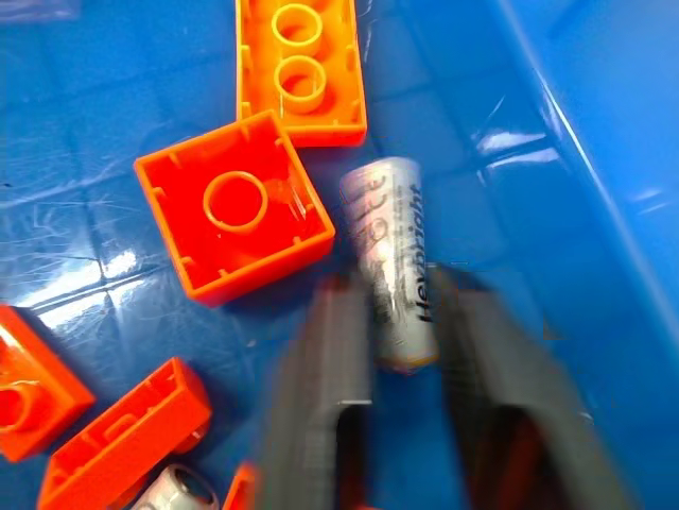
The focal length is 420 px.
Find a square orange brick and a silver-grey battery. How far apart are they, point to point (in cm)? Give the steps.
Square orange brick: at (232, 218), depth ~ 11.2 cm
Silver-grey battery: at (384, 224), depth ~ 10.3 cm
Offset in the image plane ~ 4.0 cm
Depth offset = 11.2 - 10.3 = 0.9 cm
Straight-line distance = sqrt(offset in the image plane**2 + depth offset**2) = sqrt(4.0**2 + 0.9**2) = 4.1 cm
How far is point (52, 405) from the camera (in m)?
0.101
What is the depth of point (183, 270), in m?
0.095
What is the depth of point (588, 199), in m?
0.127
